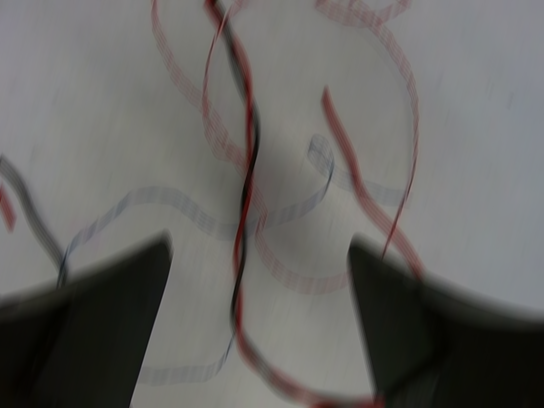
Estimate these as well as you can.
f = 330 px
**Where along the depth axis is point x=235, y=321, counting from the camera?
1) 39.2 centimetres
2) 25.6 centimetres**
2)

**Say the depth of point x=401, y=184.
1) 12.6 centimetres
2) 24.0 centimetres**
2)

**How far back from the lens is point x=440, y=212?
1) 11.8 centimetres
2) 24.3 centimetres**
2)

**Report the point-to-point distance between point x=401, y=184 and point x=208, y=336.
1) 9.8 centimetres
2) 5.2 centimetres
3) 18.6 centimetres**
3)

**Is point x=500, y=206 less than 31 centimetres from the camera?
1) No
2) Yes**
2)

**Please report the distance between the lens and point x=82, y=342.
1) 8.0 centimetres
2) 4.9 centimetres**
1)

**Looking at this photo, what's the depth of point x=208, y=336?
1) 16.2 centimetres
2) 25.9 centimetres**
2)

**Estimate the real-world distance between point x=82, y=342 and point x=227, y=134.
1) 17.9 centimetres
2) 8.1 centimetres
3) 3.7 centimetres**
1)

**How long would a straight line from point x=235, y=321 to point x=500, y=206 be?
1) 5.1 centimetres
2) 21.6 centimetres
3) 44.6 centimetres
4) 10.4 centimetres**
2)

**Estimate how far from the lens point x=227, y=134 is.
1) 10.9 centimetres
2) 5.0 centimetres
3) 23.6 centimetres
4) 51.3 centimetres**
3)

